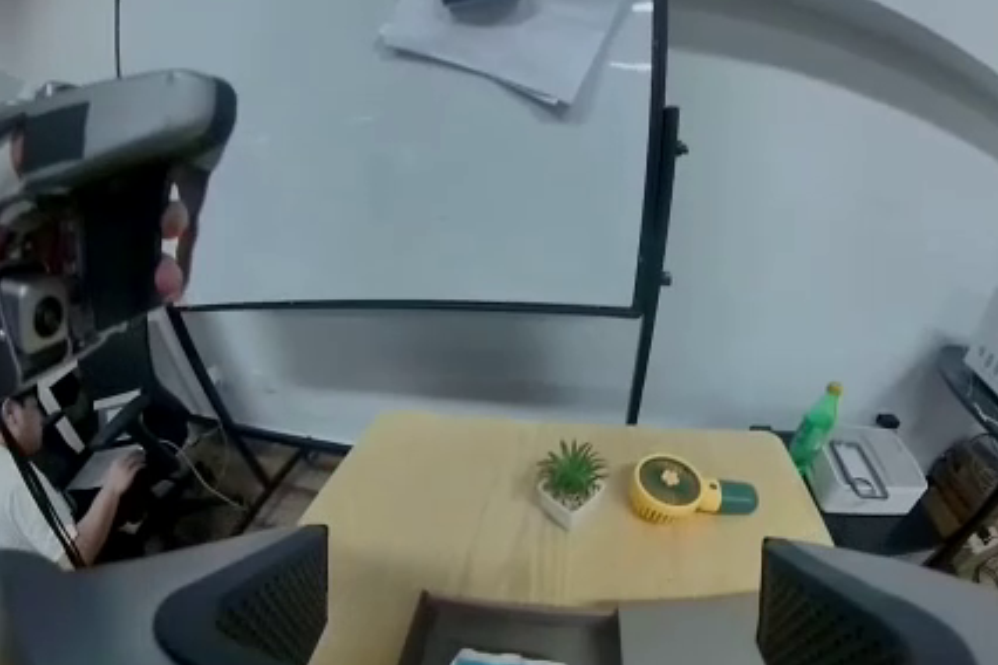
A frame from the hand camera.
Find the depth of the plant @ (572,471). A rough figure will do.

14 in

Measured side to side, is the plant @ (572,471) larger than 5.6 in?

no

